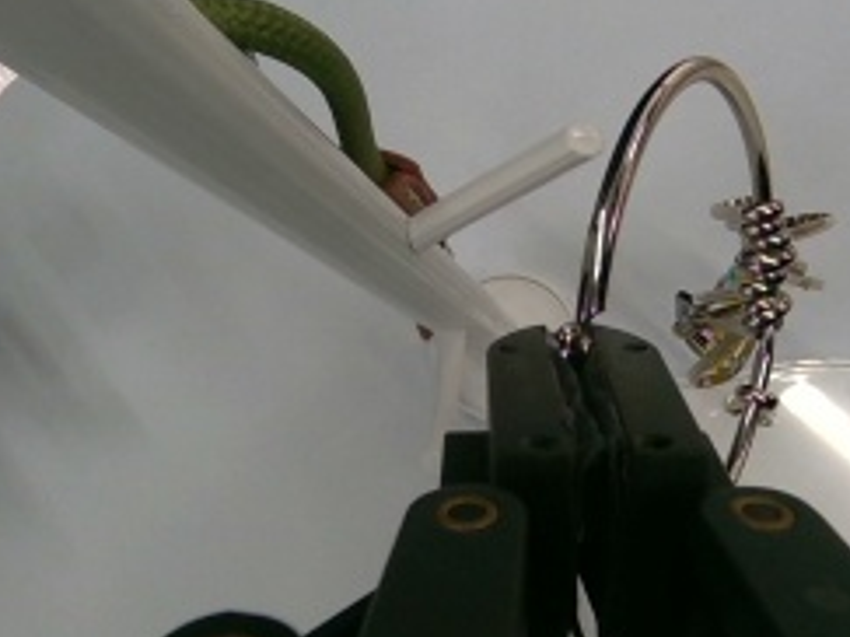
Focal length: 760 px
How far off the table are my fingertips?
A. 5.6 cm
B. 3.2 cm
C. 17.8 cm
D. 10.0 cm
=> C
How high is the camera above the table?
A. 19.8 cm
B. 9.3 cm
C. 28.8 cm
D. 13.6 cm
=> C
